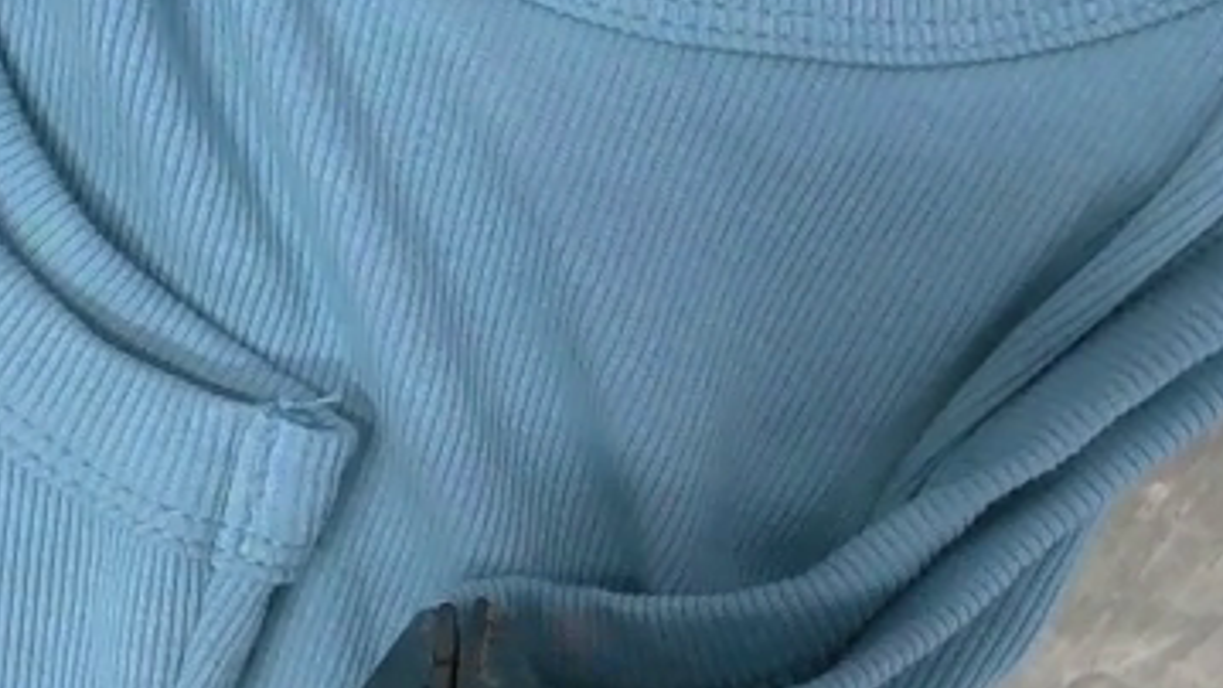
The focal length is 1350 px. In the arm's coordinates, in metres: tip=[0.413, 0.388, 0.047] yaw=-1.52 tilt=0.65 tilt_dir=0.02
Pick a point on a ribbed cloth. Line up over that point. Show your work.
Ribbed cloth: pixel (185, 202)
Where the gripper would land: (465, 587)
Error right in the image ~ -0.033 m
Error up in the image ~ 0.048 m
Image right, in the arm's axes = (cos(yaw), sin(yaw)) = (cos(-1.52), sin(-1.52)) = (0.051, -0.999)
Image up, in the arm's axes = (-sin(yaw), cos(yaw)) = (0.999, 0.051)
Move = error right * image right + error up * image up = -0.033 * (0.051, -0.999) + 0.048 * (0.999, 0.051) = (0.046, 0.035) m
Goal = tip + move = (0.413, 0.388) + (0.046, 0.035) = (0.459, 0.423) m
Length of the move = sqrt(0.046**2 + 0.035**2) = 0.058 m
Lined up already (within 0.02 m)? 0.058 >= 0.02, so no
